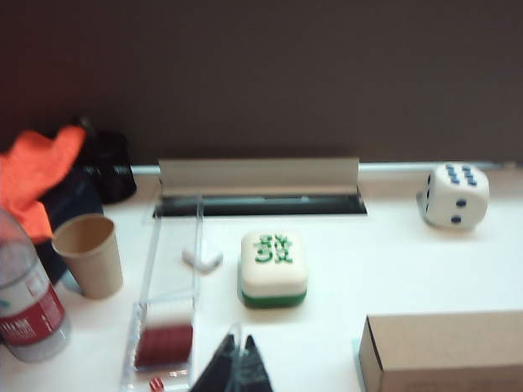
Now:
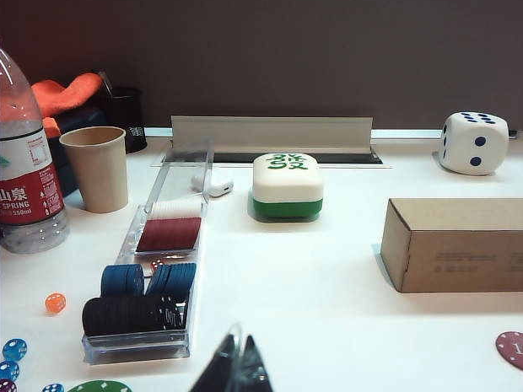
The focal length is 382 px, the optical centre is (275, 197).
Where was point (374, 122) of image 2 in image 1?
[362, 158]
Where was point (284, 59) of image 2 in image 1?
[271, 104]
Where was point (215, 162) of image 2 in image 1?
[205, 217]
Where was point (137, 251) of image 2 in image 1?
[137, 366]
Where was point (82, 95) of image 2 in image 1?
[67, 161]
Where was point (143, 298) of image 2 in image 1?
out of view
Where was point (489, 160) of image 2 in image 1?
[469, 220]
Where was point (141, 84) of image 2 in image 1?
[126, 129]
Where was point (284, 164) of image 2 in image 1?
[270, 255]
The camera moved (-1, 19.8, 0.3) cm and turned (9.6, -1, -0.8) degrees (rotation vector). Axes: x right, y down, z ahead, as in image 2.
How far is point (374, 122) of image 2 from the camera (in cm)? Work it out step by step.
Same point in image 1: (362, 158)
Lens distortion: small
Corrected for the turn = (362, 158) rotated by (-9.6, 1, 0.8) degrees = (369, 223)
Disparity in y = 223 − 122 = 101 px
Pixels from centre = 223 − 197 = 26 px
Depth = (focal length × move down − pixels from centre × move ahead) / disparity = (382 × 19.8 − 26 × 0.3) / 101 = (7563.6 − 7.8) / 101 = 7555.8 / 101 = 74.8 cm
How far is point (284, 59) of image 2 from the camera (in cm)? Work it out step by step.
Same point in image 1: (271, 104)
Lens distortion: small
Corrected for the turn = (271, 104) rotated by (-9.6, 1, 0.8) degrees = (279, 170)
Disparity in y = 170 − 59 = 111 px
Pixels from centre = 170 − 197 = -27 px
Depth = (focal length × move down − pixels from centre × move ahead) / disparity = (382 × 19.8 − (-27) × 0.3) / 111 = (7563.6 − (-8.1)) / 111 = 7571.7 / 111 = 68.2 cm
